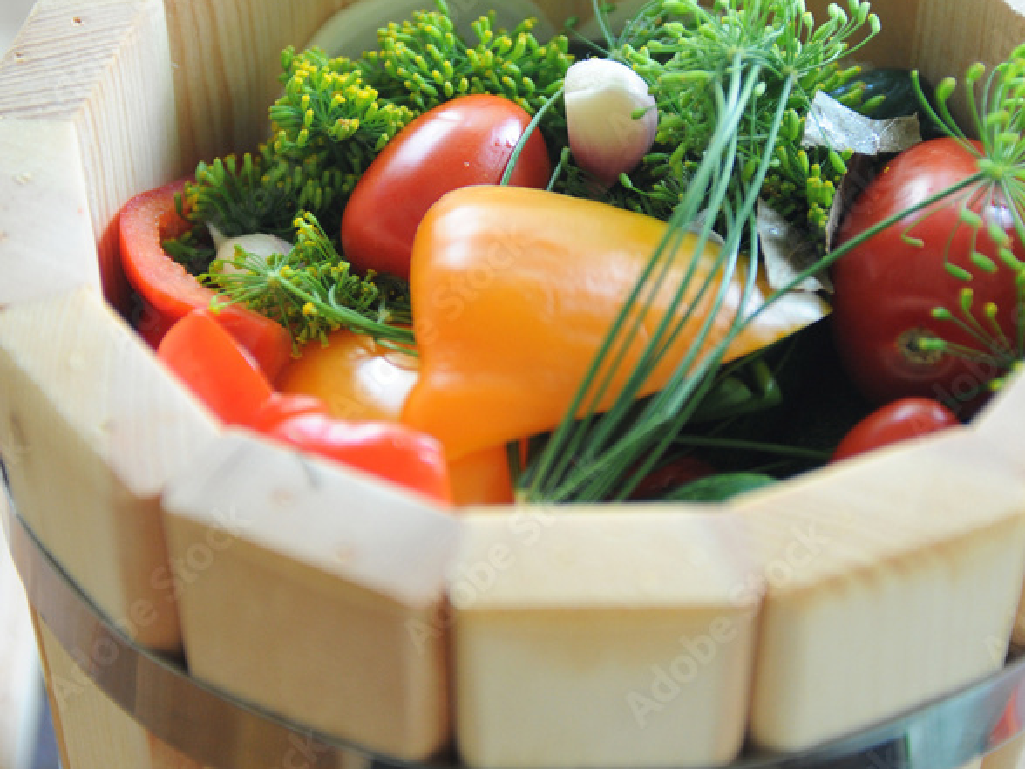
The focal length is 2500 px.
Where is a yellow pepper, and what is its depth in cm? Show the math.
Location: (546, 309)
Opposite edges: (417, 330), (814, 295)
Apparent size = sqrt((814 - 417)**2 + (330 - 295)**2) = 399 px
Actual size ~ 8.2 cm
Depth = focal length * actual size / apparent size = 2500 * 8.2 / 399 = 51.4 cm
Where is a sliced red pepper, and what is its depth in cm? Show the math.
Location: (183, 286)
Opposite edges: (121, 211), (276, 377)
Apparent size = sqrt((276 - 121)**2 + (377 - 211)**2) = 227 px
Actual size ~ 5.0 cm
Depth = focal length * actual size / apparent size = 2500 * 5.0 / 227 = 55.1 cm
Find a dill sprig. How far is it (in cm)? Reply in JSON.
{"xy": [703, 199], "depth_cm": 56.5}
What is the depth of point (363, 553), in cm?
44.8
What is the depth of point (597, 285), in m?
0.516
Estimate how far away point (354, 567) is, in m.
0.447
